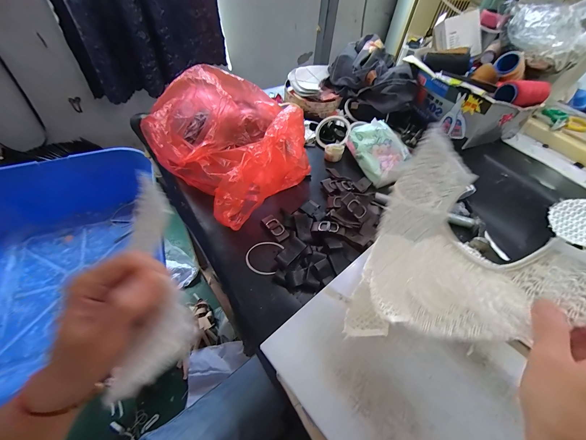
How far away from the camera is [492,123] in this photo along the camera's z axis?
0.536 m

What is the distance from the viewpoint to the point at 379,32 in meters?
1.991

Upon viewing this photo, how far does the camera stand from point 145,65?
1160 mm

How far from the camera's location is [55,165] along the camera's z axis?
719 mm

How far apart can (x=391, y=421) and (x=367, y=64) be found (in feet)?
2.368

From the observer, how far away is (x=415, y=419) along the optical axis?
0.955 ft

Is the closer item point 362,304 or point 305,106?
point 362,304

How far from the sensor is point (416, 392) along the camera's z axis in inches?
12.15

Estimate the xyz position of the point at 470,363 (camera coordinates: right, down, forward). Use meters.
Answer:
(0.230, 0.186, 0.329)

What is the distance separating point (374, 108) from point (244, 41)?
1.041m

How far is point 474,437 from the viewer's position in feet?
0.924

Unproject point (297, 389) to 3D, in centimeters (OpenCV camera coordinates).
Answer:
(0.6, 20.9, 31.1)

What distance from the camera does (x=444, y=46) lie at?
64.5 cm

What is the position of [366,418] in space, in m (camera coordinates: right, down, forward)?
(0.084, 0.227, 0.289)

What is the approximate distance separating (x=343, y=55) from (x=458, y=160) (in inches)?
24.89

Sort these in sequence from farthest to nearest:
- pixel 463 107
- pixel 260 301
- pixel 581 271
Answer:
pixel 463 107 → pixel 260 301 → pixel 581 271

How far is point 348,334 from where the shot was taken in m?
0.329

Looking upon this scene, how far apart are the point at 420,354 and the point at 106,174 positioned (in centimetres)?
95.4

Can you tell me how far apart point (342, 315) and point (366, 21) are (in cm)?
233.4

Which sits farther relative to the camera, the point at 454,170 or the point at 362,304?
the point at 362,304

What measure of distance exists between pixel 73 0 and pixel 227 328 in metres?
1.315

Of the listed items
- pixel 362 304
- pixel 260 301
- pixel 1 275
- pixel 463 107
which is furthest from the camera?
pixel 1 275

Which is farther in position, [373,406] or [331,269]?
[331,269]
